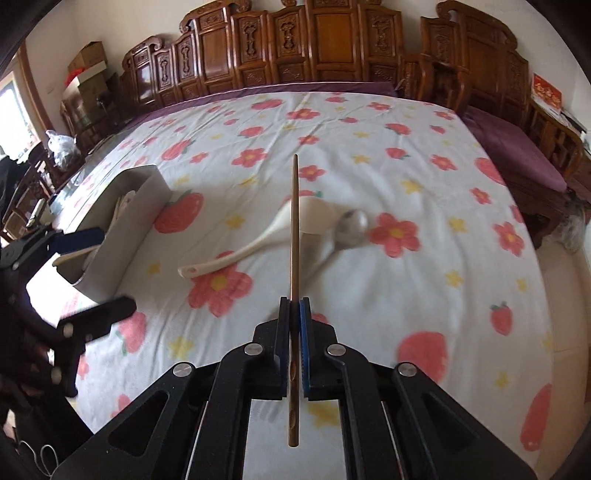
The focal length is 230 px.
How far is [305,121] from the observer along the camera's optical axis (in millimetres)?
387

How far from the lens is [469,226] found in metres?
0.208

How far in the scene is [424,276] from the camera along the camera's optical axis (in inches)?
7.24

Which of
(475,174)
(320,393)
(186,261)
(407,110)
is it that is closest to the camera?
(320,393)

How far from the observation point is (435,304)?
6.59 inches

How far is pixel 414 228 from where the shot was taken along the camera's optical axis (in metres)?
0.216

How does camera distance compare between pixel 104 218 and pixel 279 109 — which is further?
pixel 279 109

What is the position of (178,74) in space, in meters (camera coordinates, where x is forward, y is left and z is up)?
(1.039, 0.780, 1.181)

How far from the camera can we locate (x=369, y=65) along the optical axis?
809 mm

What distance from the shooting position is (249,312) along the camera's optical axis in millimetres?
188

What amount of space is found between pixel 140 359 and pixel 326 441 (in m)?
0.184

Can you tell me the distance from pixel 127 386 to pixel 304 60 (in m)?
1.352

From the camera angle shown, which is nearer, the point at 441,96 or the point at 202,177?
the point at 202,177

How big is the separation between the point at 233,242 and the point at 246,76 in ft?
4.167

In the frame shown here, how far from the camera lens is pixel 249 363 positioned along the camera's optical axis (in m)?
0.072

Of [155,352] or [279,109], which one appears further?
[279,109]

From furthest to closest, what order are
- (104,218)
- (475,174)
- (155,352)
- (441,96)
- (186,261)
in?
(441,96) → (104,218) → (475,174) → (186,261) → (155,352)

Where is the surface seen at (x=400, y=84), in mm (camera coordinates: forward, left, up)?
(739, -478, 738)

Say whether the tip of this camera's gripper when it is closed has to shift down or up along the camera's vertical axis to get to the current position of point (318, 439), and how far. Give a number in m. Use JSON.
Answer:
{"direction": "down", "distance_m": 0.101}

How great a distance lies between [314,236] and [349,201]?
0.062 m

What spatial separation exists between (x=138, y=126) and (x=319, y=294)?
977mm

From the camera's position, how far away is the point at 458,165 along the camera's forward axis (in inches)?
10.77

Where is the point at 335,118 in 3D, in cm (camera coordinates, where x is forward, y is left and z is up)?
(38.6, -8.1, 25.5)

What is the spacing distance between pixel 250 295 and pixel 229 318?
27mm

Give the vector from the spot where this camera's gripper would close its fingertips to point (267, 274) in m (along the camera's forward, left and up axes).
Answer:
(0.078, 0.025, 0.013)

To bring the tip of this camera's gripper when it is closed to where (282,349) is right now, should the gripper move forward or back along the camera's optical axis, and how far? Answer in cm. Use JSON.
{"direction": "back", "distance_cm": 4.6}

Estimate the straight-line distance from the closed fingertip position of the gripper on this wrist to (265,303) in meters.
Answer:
0.068
